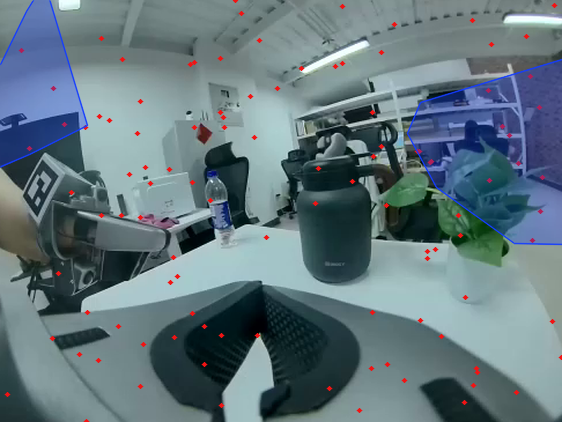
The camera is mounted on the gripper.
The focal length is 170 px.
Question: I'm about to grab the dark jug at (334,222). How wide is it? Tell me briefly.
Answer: 12.1 centimetres

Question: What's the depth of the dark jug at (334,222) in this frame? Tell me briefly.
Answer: 25.9 centimetres from the camera.

